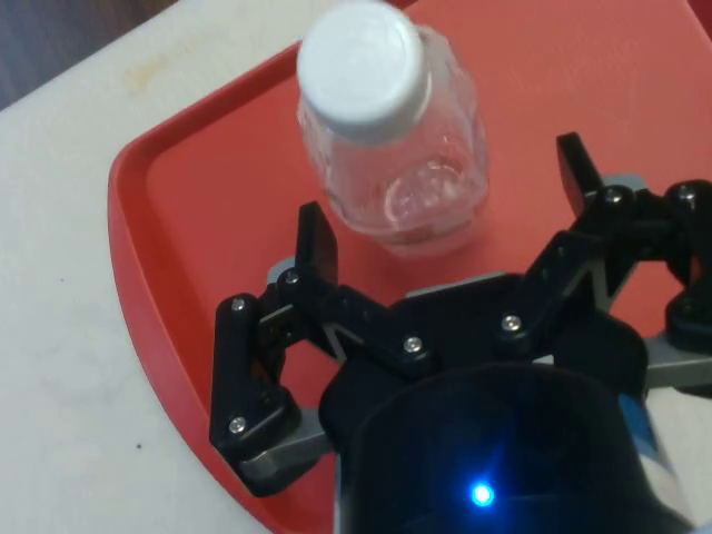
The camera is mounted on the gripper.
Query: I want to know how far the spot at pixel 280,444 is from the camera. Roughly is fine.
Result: 0.16 metres.
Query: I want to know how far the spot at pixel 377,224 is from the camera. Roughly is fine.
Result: 0.23 metres.
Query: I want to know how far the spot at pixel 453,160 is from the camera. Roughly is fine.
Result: 0.21 metres.
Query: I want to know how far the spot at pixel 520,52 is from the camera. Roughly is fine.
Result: 0.38 metres.
